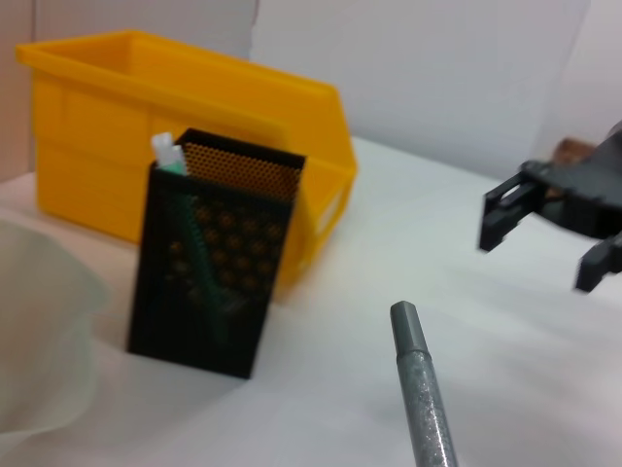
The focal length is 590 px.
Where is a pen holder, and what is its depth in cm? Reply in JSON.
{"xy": [215, 264], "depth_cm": 30.0}
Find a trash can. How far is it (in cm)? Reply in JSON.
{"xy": [118, 127], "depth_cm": 38.7}
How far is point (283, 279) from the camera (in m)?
0.40
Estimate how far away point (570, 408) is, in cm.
37.1
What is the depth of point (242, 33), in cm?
79.4
